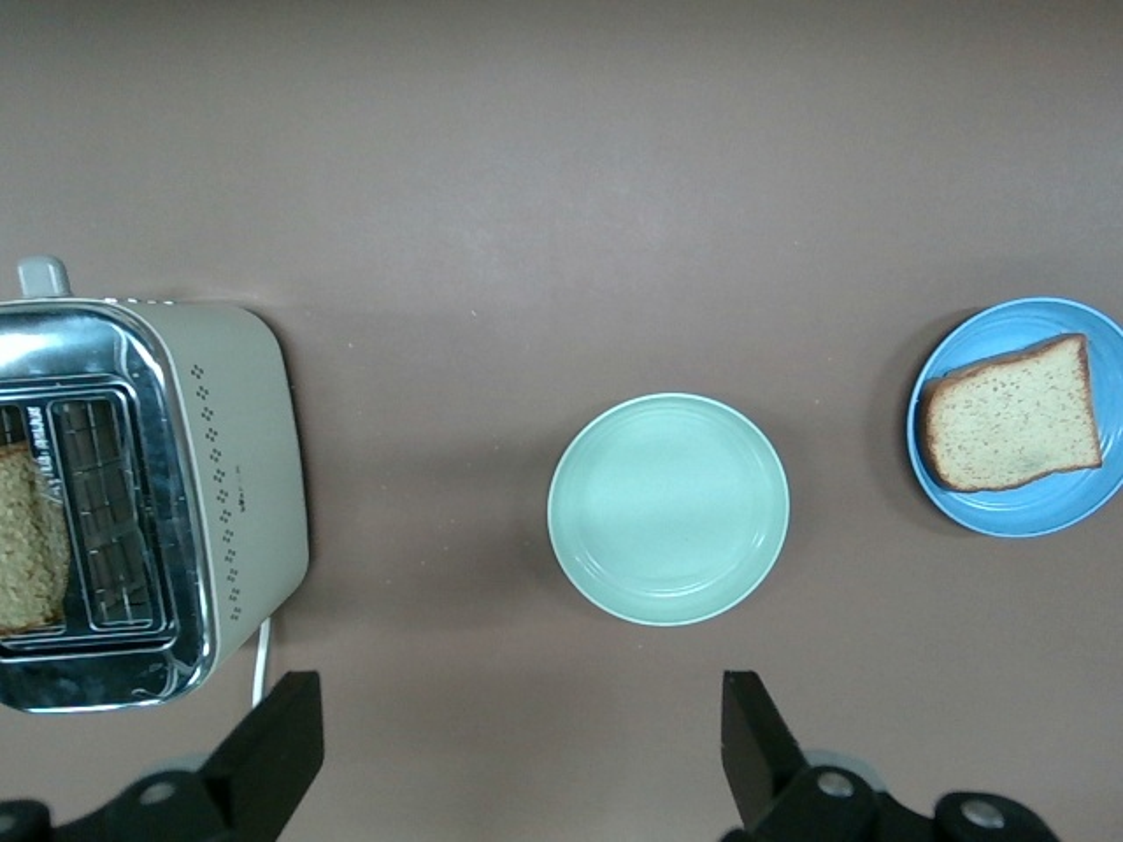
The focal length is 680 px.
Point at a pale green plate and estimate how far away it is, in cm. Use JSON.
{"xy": [669, 492], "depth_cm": 57.6}
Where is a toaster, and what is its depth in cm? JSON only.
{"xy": [146, 411], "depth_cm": 38.5}
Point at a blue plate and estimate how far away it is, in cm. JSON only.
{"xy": [1050, 504], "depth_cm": 57.0}
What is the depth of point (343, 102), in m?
0.529
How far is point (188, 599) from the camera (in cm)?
40.7
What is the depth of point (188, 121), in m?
0.530
